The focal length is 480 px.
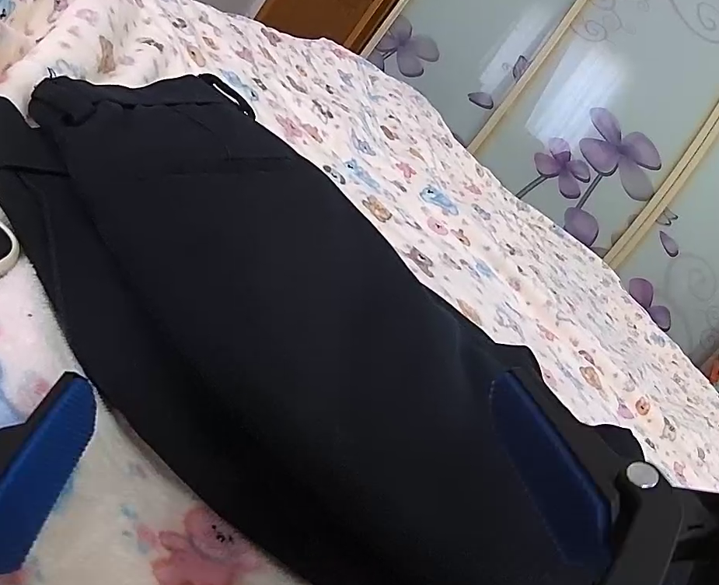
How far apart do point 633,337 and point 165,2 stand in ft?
3.690

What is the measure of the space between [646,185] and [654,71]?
1.761 feet

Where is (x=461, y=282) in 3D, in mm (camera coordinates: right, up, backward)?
(94, 8, -436)

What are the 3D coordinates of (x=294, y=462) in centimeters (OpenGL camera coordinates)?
(-1.9, -5.4, -14.4)

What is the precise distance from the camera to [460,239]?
1.795ft

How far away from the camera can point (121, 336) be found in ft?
0.456

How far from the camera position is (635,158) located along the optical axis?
1880 mm

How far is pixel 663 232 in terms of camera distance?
6.265ft

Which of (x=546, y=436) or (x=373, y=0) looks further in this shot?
(x=373, y=0)

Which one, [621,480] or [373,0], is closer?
[621,480]

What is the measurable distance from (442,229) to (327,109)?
0.198 metres

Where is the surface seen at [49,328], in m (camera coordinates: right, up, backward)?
(-0.095, -0.013, -0.125)

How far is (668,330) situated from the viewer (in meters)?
1.994

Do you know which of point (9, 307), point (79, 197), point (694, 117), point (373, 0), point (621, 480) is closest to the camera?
point (621, 480)

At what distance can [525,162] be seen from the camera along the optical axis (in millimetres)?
2080

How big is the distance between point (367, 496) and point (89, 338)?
0.103 m

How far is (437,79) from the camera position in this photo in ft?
6.987

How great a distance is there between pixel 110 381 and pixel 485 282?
1.368ft

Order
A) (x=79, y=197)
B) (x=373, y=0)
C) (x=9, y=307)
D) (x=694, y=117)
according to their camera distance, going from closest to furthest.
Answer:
(x=9, y=307) < (x=79, y=197) < (x=694, y=117) < (x=373, y=0)

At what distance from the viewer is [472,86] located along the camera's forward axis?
6.818 ft

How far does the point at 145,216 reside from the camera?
0.174 meters

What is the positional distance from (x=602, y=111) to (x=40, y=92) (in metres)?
2.247

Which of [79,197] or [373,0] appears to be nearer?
[79,197]
